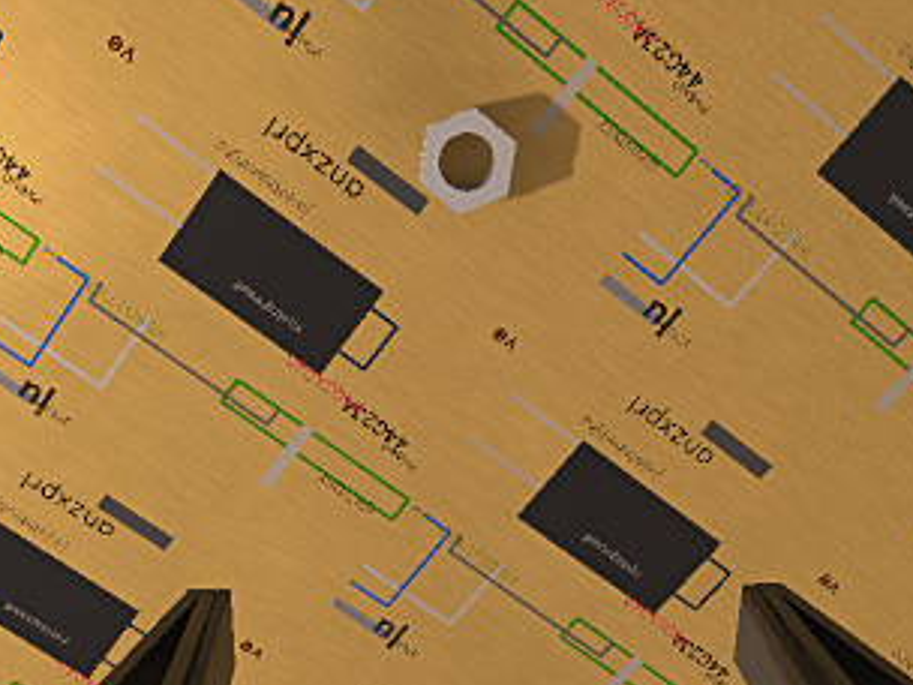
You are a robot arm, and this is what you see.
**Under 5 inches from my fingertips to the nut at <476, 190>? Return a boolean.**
false

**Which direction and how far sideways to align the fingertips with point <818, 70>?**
right: 14.3 centimetres

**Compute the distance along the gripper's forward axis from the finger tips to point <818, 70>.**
approx. 29.4 centimetres

